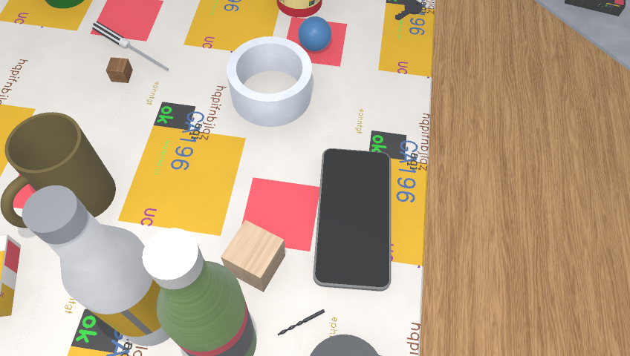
The camera depth at the key near 410,8 is 0.701 m.
The point at 102,176 appears at a camera distance of 0.518 m.
Measured from the camera, the block near 119,70 is 0.611 m away.
distance from the phone near 354,221 to the key near 410,8 is roughly 0.337 m
When the phone near 354,221 and the point at 216,318 are compared by camera distance, the farther is the phone near 354,221.
The point at 153,340 sits 0.460 m from the camera.
Along the camera's viewing axis, the point at 127,159 is 0.575 m out.
